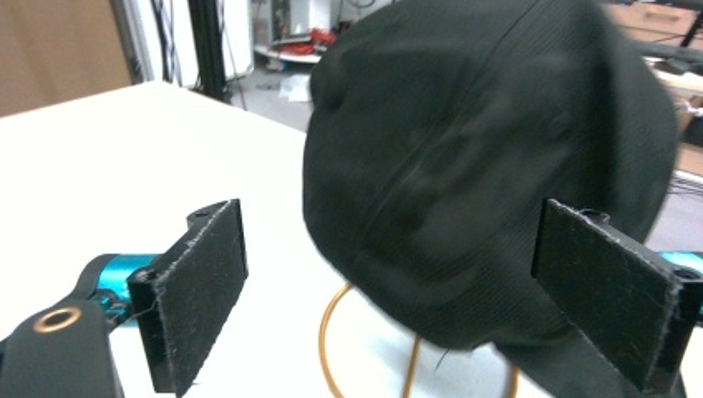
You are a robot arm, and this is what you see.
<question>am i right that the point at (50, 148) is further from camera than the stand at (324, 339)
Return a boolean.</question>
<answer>True</answer>
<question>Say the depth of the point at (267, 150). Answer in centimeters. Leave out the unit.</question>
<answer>52.8</answer>
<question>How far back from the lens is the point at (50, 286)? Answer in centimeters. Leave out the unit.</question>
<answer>30.8</answer>
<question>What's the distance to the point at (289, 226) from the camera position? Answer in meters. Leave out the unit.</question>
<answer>0.394</answer>
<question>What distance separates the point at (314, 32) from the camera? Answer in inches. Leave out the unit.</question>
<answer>97.7</answer>
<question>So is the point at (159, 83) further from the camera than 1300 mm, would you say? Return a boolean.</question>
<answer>False</answer>
